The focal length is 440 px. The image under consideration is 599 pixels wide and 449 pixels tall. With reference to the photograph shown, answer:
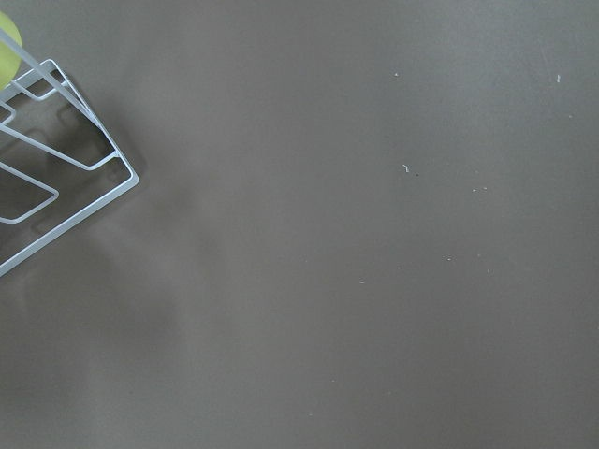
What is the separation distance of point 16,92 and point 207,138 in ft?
0.561

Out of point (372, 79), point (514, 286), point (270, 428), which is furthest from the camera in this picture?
point (372, 79)

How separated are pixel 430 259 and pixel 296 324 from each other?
12.3cm

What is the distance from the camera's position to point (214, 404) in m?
0.340

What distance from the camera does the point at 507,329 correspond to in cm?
35.4

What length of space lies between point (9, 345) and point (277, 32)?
34.7 cm

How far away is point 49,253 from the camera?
1.173 feet

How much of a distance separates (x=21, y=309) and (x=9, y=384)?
5.9 cm

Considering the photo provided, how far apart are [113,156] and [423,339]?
11.61 inches

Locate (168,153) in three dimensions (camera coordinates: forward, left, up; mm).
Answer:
(374, 112, 63)

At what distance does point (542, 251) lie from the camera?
0.365 meters

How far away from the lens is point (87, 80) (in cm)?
38.4

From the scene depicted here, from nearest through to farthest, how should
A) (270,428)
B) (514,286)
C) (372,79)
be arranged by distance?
(270,428), (514,286), (372,79)

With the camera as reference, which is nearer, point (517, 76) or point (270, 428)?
point (270, 428)

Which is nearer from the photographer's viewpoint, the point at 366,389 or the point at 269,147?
the point at 366,389

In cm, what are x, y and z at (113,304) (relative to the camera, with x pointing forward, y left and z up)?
(35.2, 15.0, -6.3)

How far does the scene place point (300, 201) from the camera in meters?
0.369

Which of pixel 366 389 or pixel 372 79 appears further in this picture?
pixel 372 79

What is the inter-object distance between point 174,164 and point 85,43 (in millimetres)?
141

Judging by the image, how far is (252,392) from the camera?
342 mm

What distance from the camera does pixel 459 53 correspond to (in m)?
0.394

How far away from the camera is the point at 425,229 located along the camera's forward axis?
14.43 inches

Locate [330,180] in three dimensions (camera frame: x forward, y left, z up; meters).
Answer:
(0.372, -0.026, 0.040)
